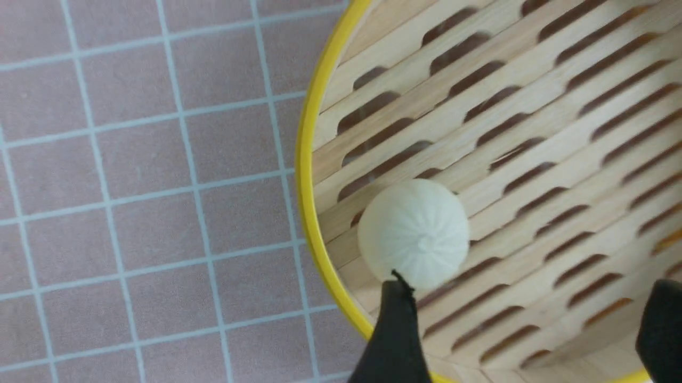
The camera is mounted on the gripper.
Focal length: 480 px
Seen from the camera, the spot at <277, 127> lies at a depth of 26.3 cm.
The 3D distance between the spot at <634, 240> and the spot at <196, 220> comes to 22.6 cm.
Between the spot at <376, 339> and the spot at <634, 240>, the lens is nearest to the spot at <376, 339>.
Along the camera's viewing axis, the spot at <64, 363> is 26.7 cm out.
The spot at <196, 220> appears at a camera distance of 26.6 cm.
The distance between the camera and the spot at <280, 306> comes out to 27.2 cm.
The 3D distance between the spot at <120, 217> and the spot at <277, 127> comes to 9.8 cm.
